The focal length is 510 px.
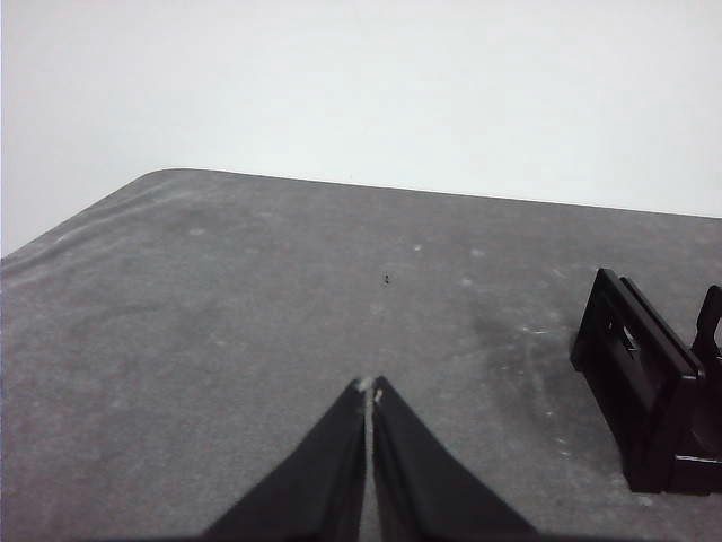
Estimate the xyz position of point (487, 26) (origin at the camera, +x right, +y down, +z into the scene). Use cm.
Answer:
(14.7, -30.6, 64.2)

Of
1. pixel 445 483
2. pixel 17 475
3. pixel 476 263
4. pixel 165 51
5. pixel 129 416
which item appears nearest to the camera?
pixel 445 483

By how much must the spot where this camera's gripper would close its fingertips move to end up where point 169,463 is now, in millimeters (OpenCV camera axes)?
(-110, 75, 158)

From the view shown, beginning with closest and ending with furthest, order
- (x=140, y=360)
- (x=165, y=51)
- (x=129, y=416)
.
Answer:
1. (x=129, y=416)
2. (x=140, y=360)
3. (x=165, y=51)

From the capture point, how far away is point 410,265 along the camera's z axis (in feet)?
1.706

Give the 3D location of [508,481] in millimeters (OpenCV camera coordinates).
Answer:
(76, 116, 284)

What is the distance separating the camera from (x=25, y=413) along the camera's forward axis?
307mm

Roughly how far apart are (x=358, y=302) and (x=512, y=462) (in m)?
0.195

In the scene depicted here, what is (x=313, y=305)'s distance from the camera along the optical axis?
1.440ft

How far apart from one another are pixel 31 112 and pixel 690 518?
862 mm

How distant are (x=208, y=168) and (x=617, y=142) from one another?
22.57 inches

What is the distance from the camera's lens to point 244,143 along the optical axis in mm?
734

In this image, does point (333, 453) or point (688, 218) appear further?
point (688, 218)

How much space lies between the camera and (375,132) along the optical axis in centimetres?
71.5

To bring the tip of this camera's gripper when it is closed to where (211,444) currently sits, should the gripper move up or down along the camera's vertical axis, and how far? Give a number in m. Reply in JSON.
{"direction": "down", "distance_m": 0.069}

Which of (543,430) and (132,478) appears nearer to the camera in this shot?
(132,478)

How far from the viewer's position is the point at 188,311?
0.418 m

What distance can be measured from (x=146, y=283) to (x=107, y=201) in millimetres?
236

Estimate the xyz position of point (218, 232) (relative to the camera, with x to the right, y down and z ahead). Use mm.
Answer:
(-167, -44, 566)

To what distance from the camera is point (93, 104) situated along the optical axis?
71.4 cm

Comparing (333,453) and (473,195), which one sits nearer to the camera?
(333,453)

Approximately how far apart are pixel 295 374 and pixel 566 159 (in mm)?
530

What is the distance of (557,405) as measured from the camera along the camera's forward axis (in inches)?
13.54

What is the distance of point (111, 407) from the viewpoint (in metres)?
0.317

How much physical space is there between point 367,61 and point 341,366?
460 mm

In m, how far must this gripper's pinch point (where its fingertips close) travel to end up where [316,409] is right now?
0.214

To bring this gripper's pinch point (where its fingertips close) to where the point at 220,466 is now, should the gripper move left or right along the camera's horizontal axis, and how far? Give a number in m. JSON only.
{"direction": "left", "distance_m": 0.082}
